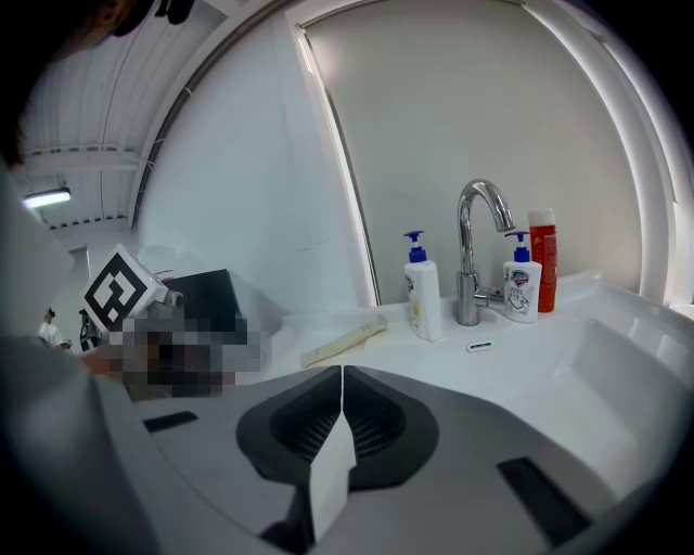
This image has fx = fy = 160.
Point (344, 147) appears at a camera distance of 485mm.
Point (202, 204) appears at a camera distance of 632mm.
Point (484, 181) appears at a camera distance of 156mm.
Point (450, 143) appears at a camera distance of 367mm.
